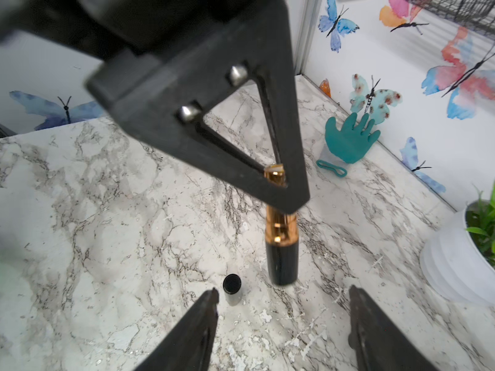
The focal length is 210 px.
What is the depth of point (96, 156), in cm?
37.3
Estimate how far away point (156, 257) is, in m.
0.296
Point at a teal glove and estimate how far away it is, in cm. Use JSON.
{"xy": [349, 143], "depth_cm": 49.7}
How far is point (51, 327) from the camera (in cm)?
23.8
